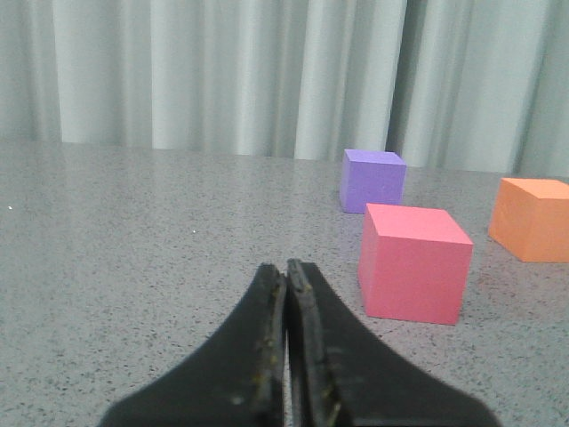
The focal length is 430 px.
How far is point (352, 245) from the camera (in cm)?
40.8
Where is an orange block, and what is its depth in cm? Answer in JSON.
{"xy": [530, 217], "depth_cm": 39.5}
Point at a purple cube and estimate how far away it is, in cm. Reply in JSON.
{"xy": [372, 173], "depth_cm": 47.3}
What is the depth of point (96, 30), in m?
0.674
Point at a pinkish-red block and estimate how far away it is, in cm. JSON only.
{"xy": [415, 255], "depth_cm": 28.2}
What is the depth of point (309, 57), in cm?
67.2
